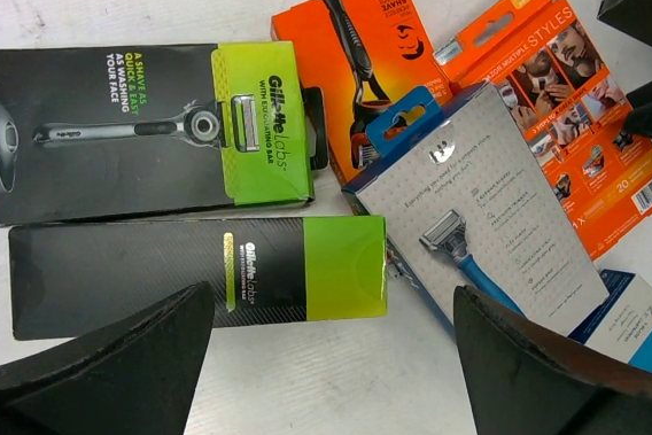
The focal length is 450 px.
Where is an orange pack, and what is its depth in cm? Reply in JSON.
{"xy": [529, 46], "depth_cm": 32.0}
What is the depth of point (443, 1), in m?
0.348
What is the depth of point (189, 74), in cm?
26.2
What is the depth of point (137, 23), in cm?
30.5
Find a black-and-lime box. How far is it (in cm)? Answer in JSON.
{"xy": [121, 131], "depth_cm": 25.4}
